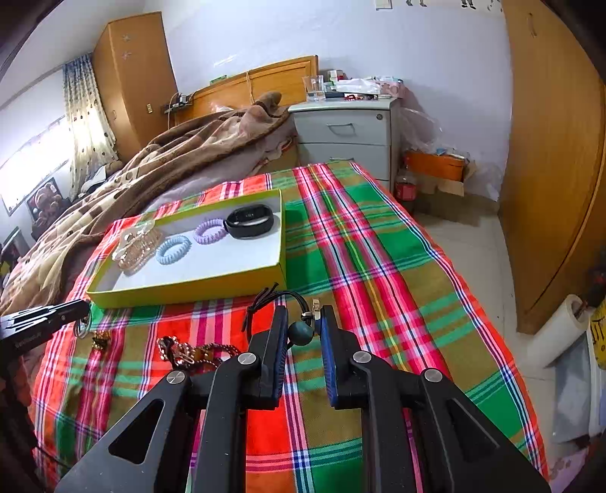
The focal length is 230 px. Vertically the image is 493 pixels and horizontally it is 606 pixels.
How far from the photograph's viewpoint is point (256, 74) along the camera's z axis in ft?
3.631

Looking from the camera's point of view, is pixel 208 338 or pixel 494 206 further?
pixel 494 206

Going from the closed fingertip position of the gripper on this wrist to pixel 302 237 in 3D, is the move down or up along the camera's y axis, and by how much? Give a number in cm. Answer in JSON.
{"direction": "up", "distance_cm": 5.7}

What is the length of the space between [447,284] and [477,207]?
4.094 feet

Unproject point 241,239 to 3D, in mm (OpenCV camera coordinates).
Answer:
(-74, -19, 283)

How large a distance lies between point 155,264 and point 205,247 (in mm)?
80

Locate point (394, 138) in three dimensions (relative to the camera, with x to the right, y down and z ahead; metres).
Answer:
(0.361, -0.451, 0.777)

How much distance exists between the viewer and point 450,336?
148 millimetres

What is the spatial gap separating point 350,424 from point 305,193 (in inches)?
11.95

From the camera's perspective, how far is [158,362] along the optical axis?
169 millimetres

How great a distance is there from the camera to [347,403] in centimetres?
6.6

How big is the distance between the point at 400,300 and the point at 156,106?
2309mm

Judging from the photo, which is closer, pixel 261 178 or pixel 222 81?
pixel 261 178

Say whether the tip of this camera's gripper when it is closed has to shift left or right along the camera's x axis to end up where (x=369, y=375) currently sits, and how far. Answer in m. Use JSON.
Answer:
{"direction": "right", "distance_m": 0.022}

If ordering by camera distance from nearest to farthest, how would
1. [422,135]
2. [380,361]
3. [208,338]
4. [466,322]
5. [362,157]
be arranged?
1. [380,361]
2. [466,322]
3. [208,338]
4. [362,157]
5. [422,135]

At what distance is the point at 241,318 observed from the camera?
0.645 ft

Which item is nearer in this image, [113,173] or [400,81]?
[400,81]

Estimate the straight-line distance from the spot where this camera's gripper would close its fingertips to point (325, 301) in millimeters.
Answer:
71

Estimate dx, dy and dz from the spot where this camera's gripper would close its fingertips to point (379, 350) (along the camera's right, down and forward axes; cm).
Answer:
(5.7, 3.4, 2.7)

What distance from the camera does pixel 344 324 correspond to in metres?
0.178

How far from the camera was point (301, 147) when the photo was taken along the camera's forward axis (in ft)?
2.980

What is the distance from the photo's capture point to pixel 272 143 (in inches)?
33.07

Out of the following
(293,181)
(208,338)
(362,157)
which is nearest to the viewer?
(208,338)

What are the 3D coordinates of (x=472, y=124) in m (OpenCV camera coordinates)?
(0.858, -0.649, 0.793)

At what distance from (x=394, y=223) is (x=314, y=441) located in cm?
23.5

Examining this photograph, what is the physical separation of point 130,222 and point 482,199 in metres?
1.542

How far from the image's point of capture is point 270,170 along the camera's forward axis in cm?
86.2
